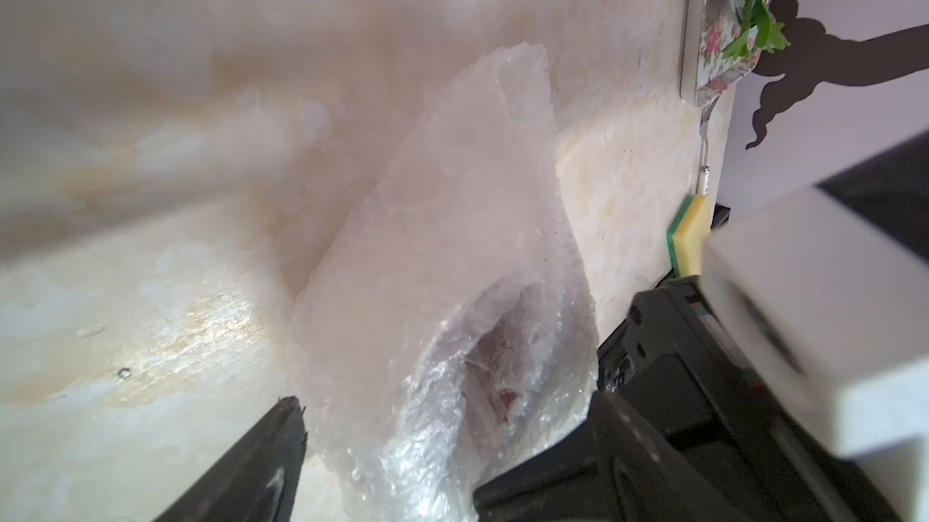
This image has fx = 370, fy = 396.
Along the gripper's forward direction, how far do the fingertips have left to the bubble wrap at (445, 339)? 24 mm
